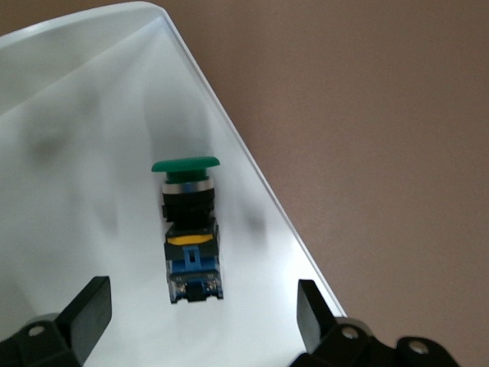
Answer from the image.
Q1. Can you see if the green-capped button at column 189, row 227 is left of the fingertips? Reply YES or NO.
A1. YES

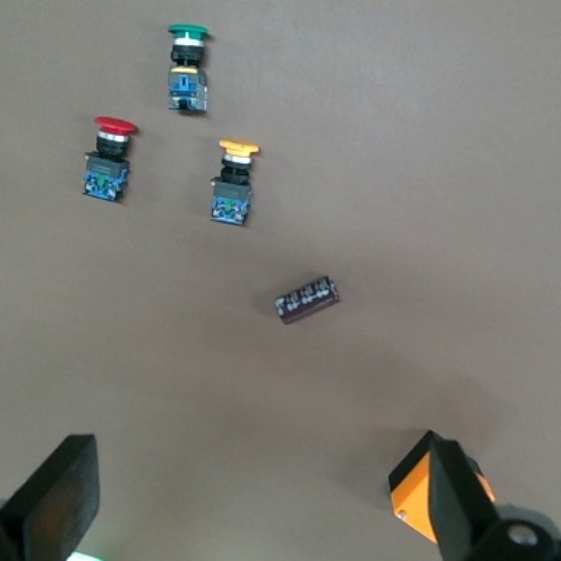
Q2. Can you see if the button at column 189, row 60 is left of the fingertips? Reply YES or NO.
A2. YES

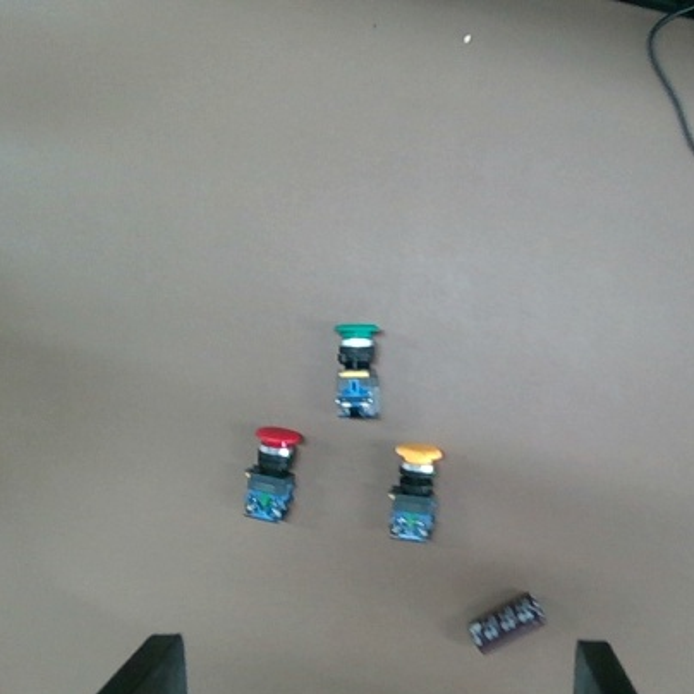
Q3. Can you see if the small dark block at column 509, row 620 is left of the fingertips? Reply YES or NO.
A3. NO

